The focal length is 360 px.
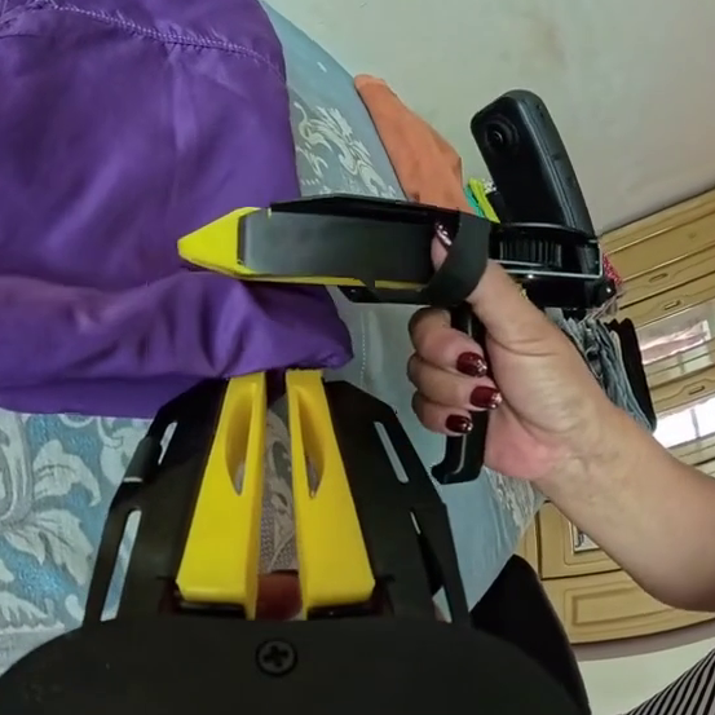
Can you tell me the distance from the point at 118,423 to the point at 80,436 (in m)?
0.020

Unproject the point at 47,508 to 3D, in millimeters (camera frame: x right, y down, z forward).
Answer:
(-121, 60, 100)

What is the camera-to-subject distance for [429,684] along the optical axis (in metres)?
0.042

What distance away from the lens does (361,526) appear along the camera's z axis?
7.4cm

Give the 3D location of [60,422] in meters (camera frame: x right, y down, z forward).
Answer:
(-0.125, 0.026, 0.117)

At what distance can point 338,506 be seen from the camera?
0.077m

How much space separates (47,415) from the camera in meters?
0.113

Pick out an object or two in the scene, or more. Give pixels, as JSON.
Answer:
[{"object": "orange cloth", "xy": [414, 140]}]

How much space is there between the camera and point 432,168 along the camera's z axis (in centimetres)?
69.2

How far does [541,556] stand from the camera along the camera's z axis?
1628mm

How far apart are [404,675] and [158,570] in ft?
0.161

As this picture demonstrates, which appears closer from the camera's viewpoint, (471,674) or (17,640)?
(471,674)

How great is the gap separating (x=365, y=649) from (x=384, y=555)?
0.023m

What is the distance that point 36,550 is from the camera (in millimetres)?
90

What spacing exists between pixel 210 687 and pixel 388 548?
0.044 meters

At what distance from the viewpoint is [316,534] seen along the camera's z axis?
0.070m
